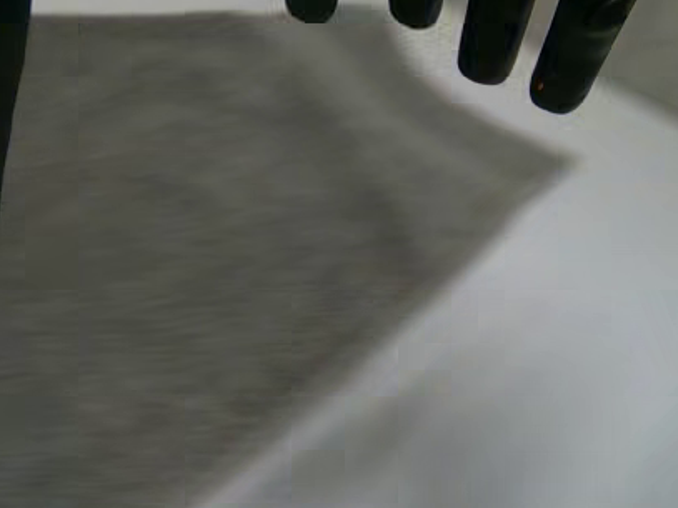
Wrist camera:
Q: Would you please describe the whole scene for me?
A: The photo is a blurry close-up looking at a piece of grey, cloth-like material with a pointed corner, lying on a pale surface. Several dark, rounded finger-like tips reach in from the top edge, and another dark shape shows at the left edge.
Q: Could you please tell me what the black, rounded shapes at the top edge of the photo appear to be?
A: They appear to be the finger tips of the gripper that carries the camera.
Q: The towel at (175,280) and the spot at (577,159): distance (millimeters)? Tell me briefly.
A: Best guess: 349 mm.
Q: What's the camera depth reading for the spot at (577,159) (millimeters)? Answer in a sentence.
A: I'd say 526 mm.
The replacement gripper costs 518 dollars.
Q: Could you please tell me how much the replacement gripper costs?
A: 518 dollars
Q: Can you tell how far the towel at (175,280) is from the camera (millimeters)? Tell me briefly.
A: 315 mm, roughly.
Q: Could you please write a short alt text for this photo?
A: A blurry close-up of grey fabric on a white surface, with black gripper fingers at the top edge.
